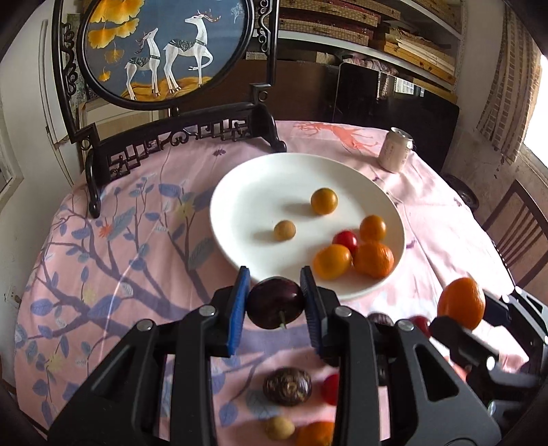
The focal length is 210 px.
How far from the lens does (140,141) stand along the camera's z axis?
0.989 ft

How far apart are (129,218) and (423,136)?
62.41 inches

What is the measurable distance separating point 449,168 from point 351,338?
1687 millimetres

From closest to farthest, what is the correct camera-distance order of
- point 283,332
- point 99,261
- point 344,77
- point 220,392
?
point 220,392 → point 283,332 → point 99,261 → point 344,77

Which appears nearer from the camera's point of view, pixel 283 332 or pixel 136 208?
pixel 283 332

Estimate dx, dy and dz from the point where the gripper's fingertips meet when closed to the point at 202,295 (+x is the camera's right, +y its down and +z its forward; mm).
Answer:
(-73, 45, 68)

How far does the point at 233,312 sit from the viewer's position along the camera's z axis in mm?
81

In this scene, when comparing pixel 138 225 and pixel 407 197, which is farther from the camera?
pixel 407 197

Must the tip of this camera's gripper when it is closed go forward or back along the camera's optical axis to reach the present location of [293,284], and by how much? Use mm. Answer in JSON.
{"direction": "back", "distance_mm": 25}

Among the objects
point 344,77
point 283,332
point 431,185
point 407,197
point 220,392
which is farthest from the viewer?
point 344,77

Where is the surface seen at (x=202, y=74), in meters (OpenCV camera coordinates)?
(-0.125, -0.249, 0.290)

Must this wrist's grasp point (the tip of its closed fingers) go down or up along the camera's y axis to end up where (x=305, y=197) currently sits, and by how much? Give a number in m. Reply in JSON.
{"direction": "up", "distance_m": 0.065}

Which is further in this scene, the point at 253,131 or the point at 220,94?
the point at 220,94

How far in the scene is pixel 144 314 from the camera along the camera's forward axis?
0.571ft

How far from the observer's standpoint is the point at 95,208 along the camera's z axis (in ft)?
0.827

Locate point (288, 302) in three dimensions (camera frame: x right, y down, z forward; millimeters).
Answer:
(7, 42, 98)

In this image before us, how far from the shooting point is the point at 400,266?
0.785 ft

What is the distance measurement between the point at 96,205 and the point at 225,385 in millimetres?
324

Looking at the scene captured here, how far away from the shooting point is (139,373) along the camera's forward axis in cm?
4.1

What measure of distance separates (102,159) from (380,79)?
1211 mm

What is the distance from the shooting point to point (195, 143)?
418 mm

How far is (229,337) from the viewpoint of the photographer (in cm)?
6.9

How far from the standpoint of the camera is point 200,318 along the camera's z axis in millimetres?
74

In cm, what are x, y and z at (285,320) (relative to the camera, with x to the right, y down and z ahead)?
(0.6, 5.3, 10.0)

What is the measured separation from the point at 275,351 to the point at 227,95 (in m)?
1.076

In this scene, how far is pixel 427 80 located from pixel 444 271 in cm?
141.6

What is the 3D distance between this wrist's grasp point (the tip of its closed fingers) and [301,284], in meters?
0.022
